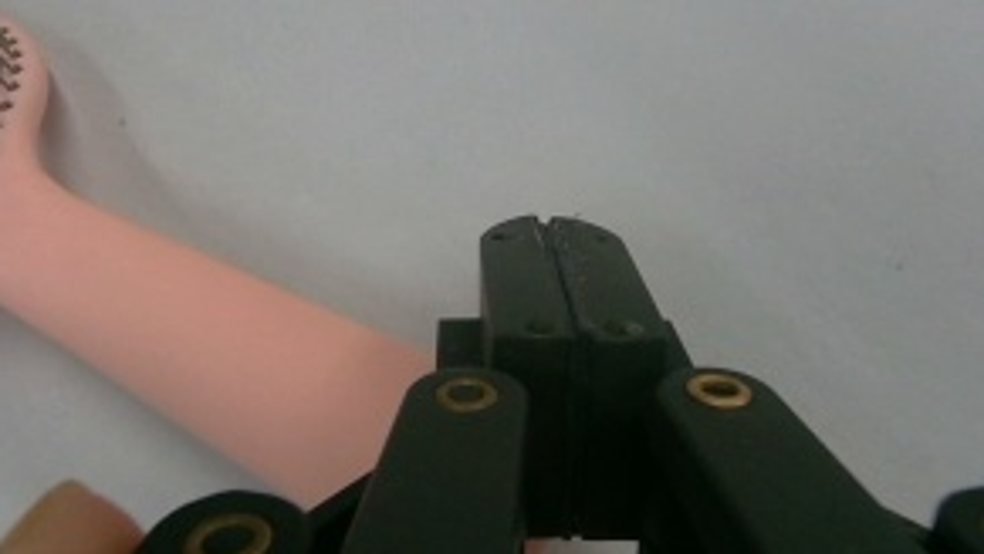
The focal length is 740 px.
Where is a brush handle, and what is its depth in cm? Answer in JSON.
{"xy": [282, 380], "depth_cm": 10.1}
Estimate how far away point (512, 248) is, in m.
0.103
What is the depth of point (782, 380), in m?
0.126
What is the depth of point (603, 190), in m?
0.137
